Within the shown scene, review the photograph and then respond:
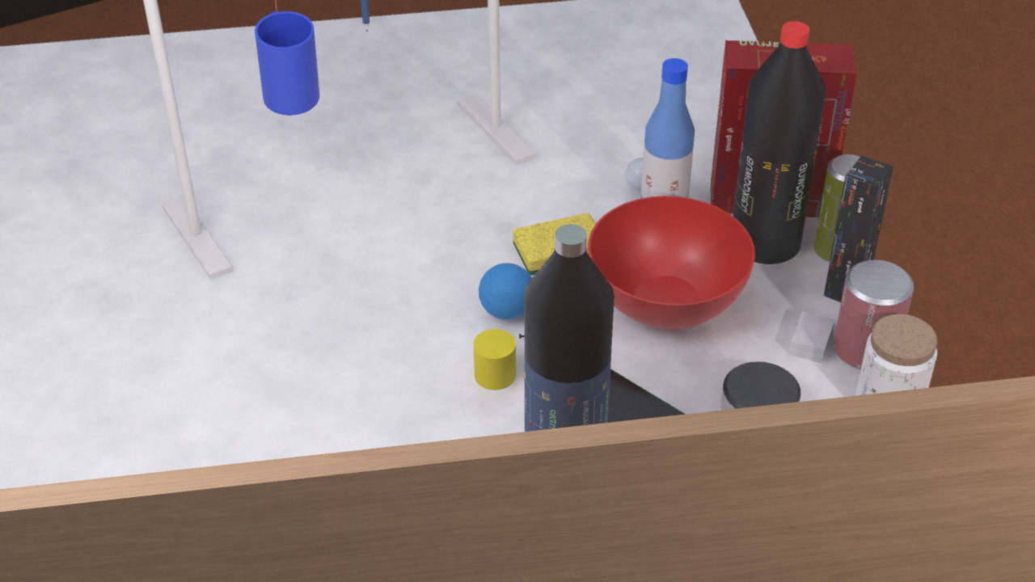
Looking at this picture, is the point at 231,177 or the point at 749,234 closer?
the point at 749,234

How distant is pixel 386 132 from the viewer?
2.05m

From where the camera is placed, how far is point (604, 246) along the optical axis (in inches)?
70.91

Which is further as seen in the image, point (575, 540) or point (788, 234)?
point (788, 234)

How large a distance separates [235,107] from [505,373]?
2.170 ft

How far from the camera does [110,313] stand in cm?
179.0

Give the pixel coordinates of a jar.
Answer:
[897,356]

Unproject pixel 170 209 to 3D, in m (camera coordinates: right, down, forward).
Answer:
(-0.441, -0.103, 1.912)

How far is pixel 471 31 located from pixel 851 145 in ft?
4.99

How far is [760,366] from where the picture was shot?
1.67 metres

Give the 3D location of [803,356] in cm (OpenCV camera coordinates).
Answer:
(32.8, 7.6, 172.7)

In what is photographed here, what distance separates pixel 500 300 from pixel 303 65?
0.35 meters

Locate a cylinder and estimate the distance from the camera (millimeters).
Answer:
[494, 359], 1660 millimeters

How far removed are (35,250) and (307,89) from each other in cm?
41.5

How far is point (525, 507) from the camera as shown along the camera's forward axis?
3.536ft

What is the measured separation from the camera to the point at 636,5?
2.28 metres

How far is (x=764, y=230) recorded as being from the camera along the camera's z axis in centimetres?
181.4

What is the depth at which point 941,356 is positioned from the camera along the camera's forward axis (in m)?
2.99

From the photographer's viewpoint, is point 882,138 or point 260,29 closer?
point 260,29
